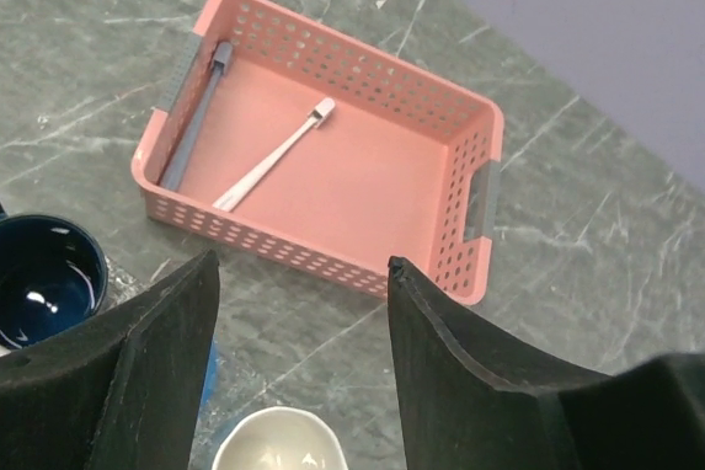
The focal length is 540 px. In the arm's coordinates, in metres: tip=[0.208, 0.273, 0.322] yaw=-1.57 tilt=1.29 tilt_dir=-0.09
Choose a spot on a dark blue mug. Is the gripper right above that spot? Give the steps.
Dark blue mug: pixel (26, 282)
Where the gripper would land: (206, 374)
Error right in the image ~ -0.139 m
Error up in the image ~ 0.060 m
Image right, in the arm's axes = (cos(yaw), sin(yaw)) = (cos(-1.57), sin(-1.57)) = (0.001, -1.000)
Image up, in the arm's axes = (-sin(yaw), cos(yaw)) = (1.000, 0.001)
Move = error right * image right + error up * image up = -0.139 * (0.001, -1.000) + 0.060 * (1.000, 0.001) = (0.060, 0.139) m
Goal = tip + move = (0.208, 0.273) + (0.060, 0.139) = (0.268, 0.412) m
Distance to move = sqrt(0.060**2 + 0.139**2) = 0.151 m
Lined up (within 0.02 m)? 0.151 >= 0.02, so no
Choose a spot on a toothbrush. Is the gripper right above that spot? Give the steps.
Toothbrush: pixel (236, 192)
Where the gripper would land: (206, 374)
Error right in the image ~ 0.014 m
Error up in the image ~ 0.156 m
Image right, in the arm's axes = (cos(yaw), sin(yaw)) = (cos(-1.57), sin(-1.57)) = (0.001, -1.000)
Image up, in the arm's axes = (-sin(yaw), cos(yaw)) = (1.000, 0.001)
Move = error right * image right + error up * image up = 0.014 * (0.001, -1.000) + 0.156 * (1.000, 0.001) = (0.156, -0.014) m
Goal = tip + move = (0.208, 0.273) + (0.156, -0.014) = (0.364, 0.259) m
Distance to move = sqrt(0.156**2 + (-0.014)**2) = 0.157 m
Lined up (within 0.02 m)? 0.157 >= 0.02, so no
